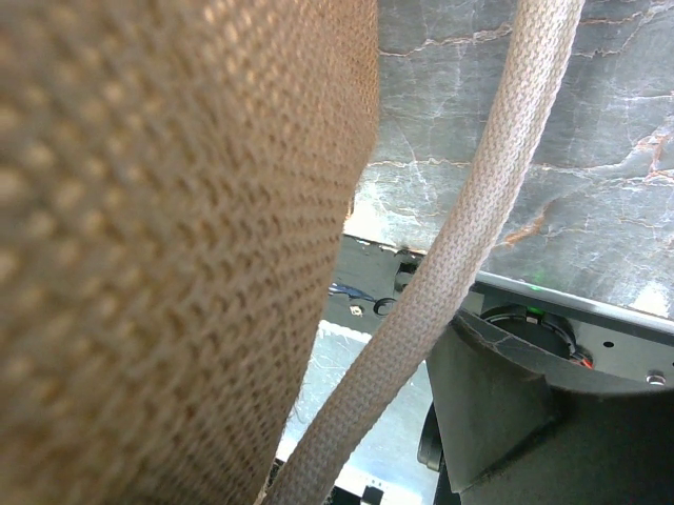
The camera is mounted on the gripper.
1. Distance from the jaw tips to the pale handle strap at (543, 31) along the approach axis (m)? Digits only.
0.018
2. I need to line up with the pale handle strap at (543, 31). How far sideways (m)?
right: 0.050
